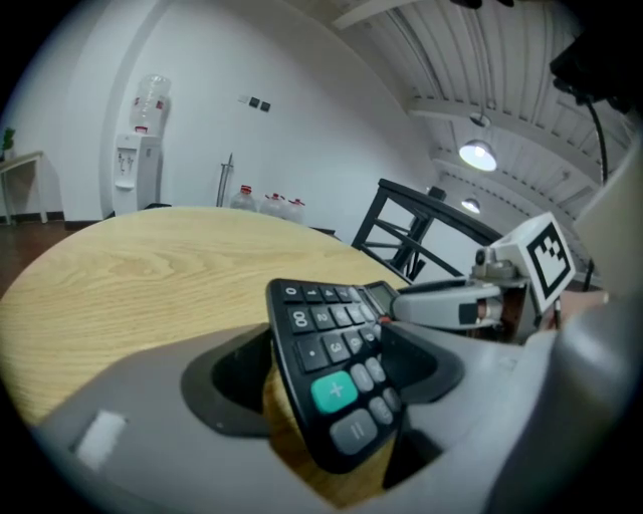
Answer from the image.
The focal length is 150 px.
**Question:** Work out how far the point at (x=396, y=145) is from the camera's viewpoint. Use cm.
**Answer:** 207.7 cm

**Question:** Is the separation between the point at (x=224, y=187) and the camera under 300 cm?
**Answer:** Yes

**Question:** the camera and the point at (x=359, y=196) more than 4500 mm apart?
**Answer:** No

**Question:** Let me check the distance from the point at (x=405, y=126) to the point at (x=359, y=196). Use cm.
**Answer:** 153.6 cm

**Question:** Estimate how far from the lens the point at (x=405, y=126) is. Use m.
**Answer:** 1.919 m

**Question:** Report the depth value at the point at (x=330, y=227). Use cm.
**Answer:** 236.6 cm

